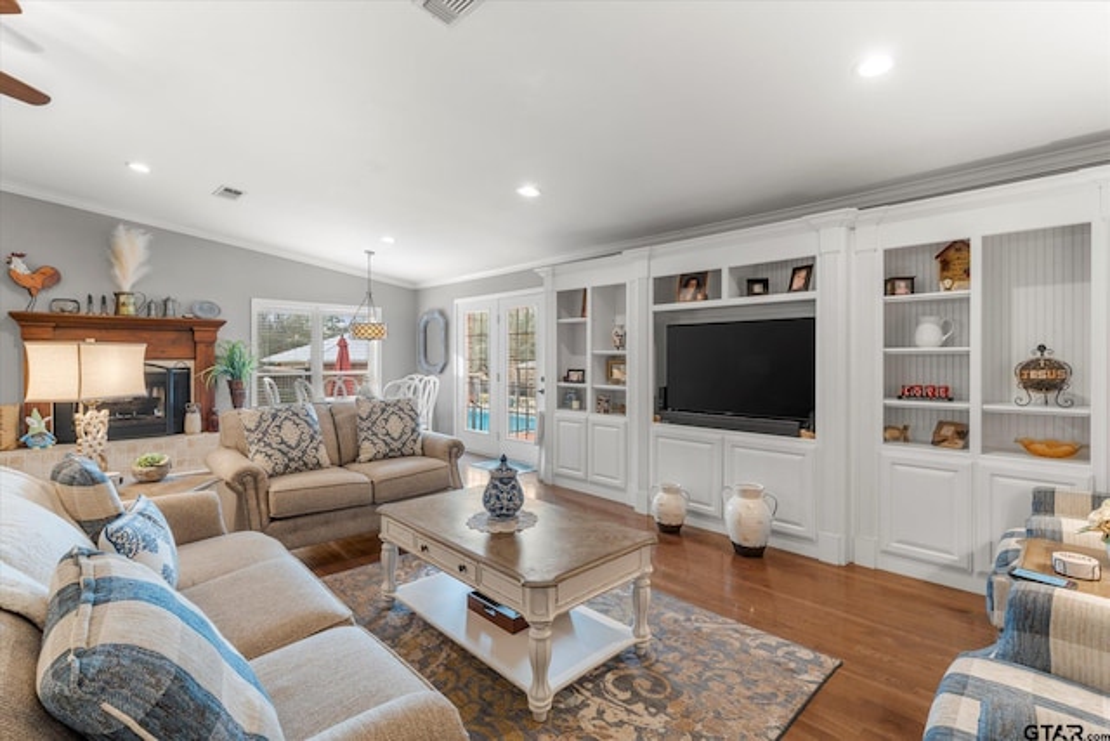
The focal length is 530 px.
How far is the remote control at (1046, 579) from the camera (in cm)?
177.8
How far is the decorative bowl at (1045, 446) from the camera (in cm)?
281.1
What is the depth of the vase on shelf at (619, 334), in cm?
489.5
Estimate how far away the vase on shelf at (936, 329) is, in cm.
324.0
